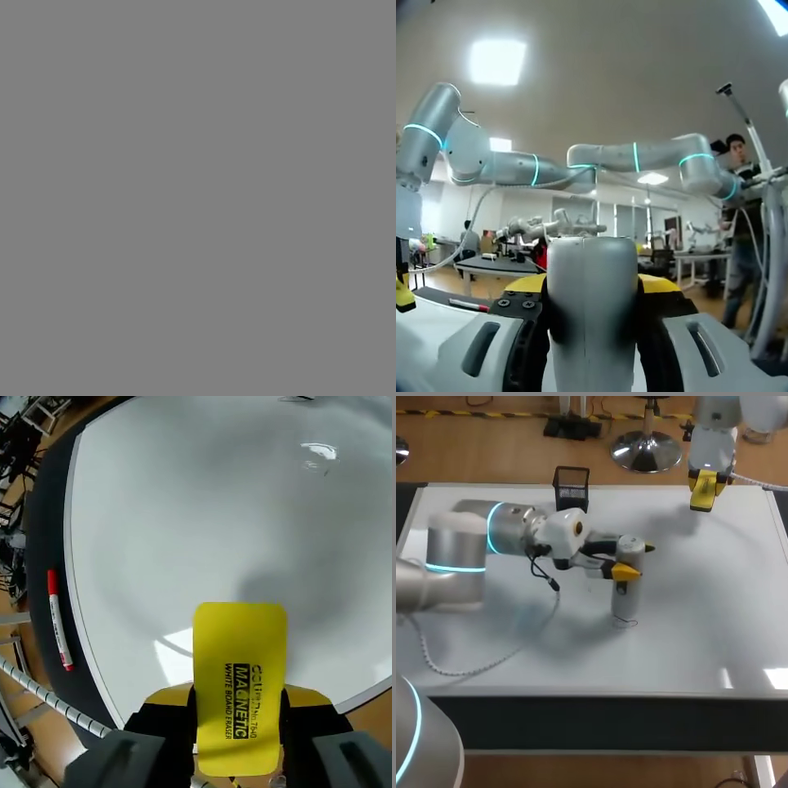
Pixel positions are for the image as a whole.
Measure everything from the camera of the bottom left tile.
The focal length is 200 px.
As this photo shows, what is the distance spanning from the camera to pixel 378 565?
144 mm

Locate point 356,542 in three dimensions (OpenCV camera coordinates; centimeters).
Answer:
(16.2, -5.6, 15.2)

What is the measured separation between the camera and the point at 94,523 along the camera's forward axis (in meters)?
0.23

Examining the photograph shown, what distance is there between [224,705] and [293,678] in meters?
0.12

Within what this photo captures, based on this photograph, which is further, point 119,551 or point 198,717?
point 119,551

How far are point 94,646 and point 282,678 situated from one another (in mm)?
217

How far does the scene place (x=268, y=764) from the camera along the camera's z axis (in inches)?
2.94

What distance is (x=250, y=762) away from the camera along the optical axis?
7.7 centimetres

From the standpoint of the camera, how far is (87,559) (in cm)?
22.5

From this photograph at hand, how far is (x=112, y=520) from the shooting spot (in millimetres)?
218

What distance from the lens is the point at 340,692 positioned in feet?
0.50

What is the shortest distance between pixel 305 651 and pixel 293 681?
3.4 centimetres

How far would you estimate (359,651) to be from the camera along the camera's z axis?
0.15 m

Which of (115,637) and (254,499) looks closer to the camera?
(254,499)

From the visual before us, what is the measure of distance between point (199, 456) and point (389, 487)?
0.815ft

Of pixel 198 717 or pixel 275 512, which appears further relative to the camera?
pixel 275 512

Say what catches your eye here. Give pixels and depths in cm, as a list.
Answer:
- flat yellow eraser [241,654]: 9.1 cm

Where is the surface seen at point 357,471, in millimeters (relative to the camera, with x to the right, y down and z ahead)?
(184, -154, 149)
